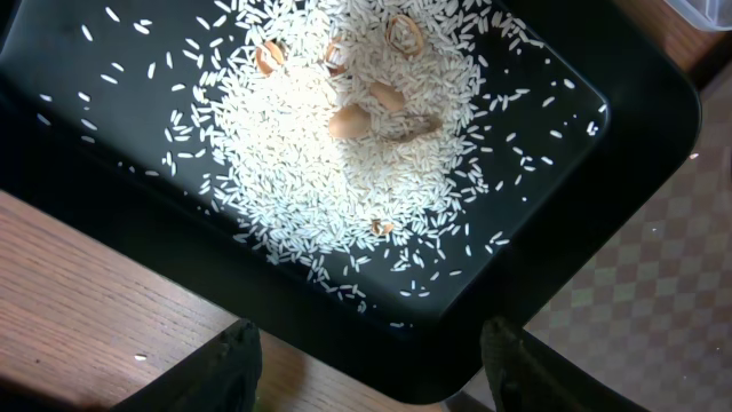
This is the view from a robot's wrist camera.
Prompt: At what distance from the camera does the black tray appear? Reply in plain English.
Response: The photo places the black tray at a depth of 17.0cm.

